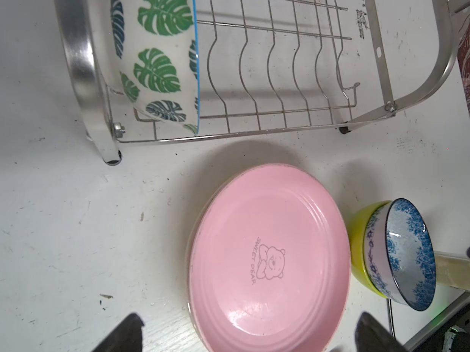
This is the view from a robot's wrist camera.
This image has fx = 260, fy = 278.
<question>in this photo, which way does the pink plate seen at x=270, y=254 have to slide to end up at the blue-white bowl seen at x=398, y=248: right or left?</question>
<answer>Right.</answer>
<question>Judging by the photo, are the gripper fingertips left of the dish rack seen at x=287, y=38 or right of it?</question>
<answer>Left.</answer>
